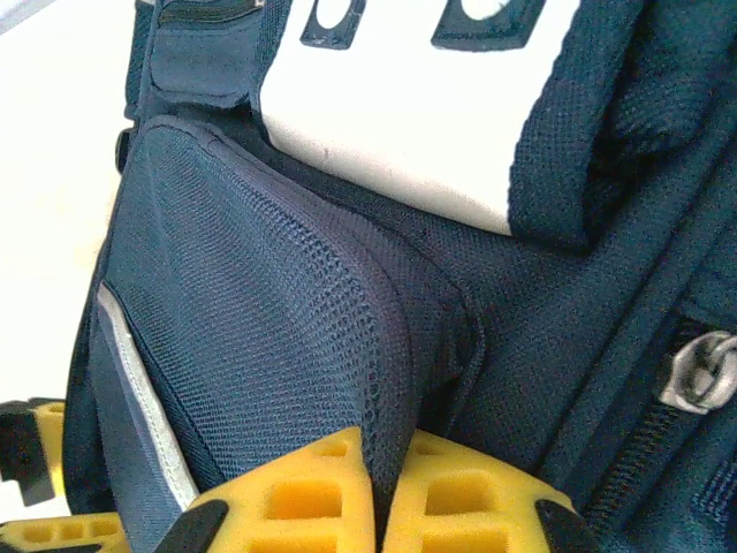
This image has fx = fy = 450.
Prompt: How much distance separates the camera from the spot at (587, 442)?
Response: Approximately 8.1 cm.

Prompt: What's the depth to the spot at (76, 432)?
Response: Approximately 26.6 cm.

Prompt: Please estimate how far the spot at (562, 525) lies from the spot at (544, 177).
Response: Approximately 5.2 cm.

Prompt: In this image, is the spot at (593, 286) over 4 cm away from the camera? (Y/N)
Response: Y.

